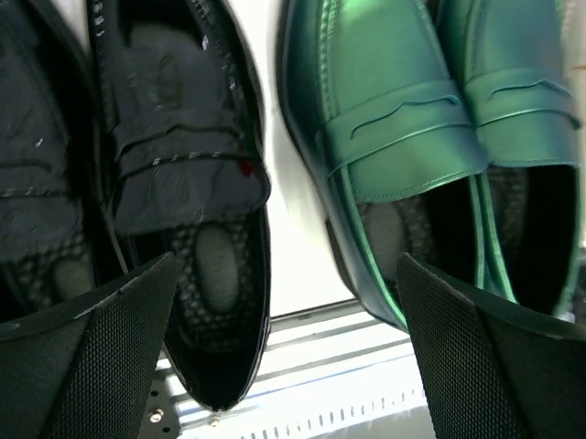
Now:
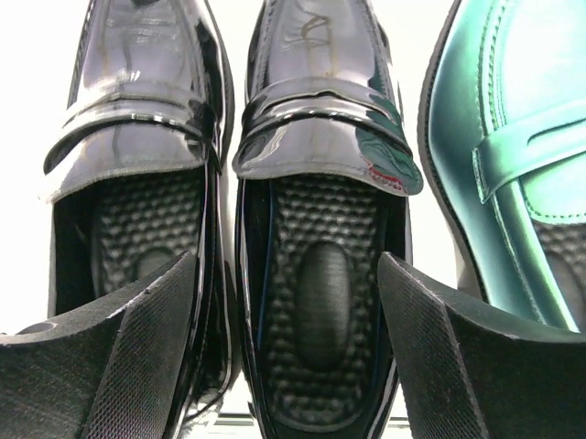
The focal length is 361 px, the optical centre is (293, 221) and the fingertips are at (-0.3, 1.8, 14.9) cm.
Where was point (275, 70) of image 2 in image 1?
[123, 107]
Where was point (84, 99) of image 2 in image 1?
out of view
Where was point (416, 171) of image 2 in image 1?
[265, 179]
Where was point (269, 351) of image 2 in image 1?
[184, 311]
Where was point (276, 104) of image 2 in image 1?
[131, 146]
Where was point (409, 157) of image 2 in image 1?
[258, 167]
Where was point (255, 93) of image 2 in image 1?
[111, 129]
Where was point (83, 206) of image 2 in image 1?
out of view
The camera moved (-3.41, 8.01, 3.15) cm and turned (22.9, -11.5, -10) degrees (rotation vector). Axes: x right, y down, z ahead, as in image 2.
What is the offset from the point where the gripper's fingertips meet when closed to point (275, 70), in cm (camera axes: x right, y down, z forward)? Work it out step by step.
In image 1: (123, 107)
Lens distortion: small
With the camera's turn undone = (123, 107) rotated by (-22.9, 11.5, 10) degrees = (219, 239)
Shift in y = 239 − 70 = 169 px
Pixels from centre = 239 − 221 = 18 px
Depth = (focal length × move down − pixels from centre × move ahead) ÷ shift = (361 × 8.01 − 18 × 3.15) ÷ 169 = (2891.61 − 56.7) ÷ 169 = 2834.91 ÷ 169 = 16.8 cm
Right of the camera = (x − centre x) × depth ÷ focal length = (275 − 293) × 16.8 ÷ 361 = -0.8 cm
Down from the camera = (y − centre y) × depth ÷ focal length = (70 − 221) × 16.8 ÷ 361 = -7.0 cm
Offset = (right, down, depth) − fingertips = (-0.8, -7.0, 16.8) − (-0.3, 1.8, 14.9) = (-0.5, -8.8, 1.9) cm
Between the fingers? no
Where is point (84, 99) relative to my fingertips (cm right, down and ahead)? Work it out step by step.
In image 1: out of view, so can't triangulate
Depth ≈ 16.7 cm
Right of the camera = (x − centre x) × depth ÷ focal length = (84 − 293) × 16.7 ÷ 361 = -9.7 cm
Down from the camera = (y − centre y) × depth ÷ focal length = (99 − 221) × 16.7 ÷ 361 = -5.6 cm
Offset = (right, down, depth) − fingertips = (-9.7, -5.6, 16.7) − (-0.3, 1.8, 14.9) = (-9.4, -7.4, 1.8) cm
Between the fingers? no
